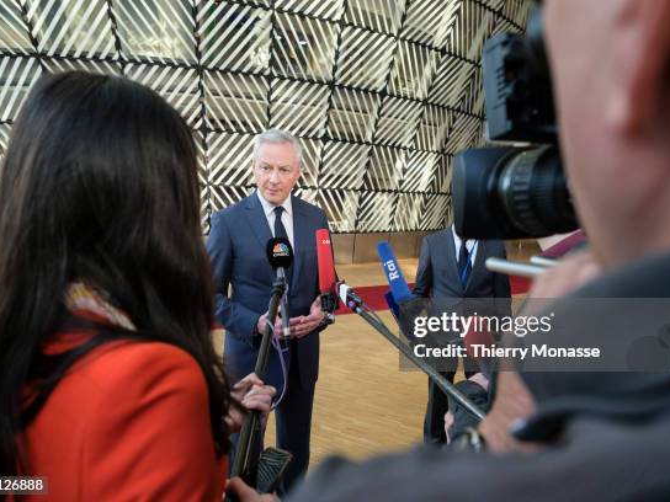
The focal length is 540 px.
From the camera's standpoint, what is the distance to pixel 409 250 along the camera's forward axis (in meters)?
18.4

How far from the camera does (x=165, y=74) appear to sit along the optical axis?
13308 millimetres

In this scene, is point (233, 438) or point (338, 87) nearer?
point (233, 438)

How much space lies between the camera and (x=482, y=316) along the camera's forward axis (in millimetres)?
3174

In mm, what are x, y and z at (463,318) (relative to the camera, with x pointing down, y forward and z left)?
(413, 3347, -791)

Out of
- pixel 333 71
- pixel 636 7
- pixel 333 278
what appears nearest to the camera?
pixel 636 7

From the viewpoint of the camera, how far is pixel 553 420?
30 centimetres

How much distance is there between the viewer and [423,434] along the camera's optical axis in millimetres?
4126

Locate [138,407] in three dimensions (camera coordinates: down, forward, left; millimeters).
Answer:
(240, 829, 300)

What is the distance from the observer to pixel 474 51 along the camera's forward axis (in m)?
18.3

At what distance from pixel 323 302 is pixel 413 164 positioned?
53.3 feet

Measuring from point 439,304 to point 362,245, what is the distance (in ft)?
43.4

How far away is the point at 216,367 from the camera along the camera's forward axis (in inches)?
45.3

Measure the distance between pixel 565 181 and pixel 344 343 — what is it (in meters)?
6.46

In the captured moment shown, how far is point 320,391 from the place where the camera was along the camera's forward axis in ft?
16.8

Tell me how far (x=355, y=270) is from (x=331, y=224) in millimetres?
1911

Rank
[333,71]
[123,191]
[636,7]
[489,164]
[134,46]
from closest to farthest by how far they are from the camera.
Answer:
1. [636,7]
2. [489,164]
3. [123,191]
4. [134,46]
5. [333,71]

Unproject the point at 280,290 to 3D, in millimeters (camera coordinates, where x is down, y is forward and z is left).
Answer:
(131, 1773, 179)

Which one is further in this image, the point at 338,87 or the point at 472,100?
the point at 472,100

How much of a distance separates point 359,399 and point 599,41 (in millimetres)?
4914

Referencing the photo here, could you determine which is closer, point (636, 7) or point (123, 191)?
point (636, 7)

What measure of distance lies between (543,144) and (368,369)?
546 centimetres

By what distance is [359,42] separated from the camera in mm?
15529
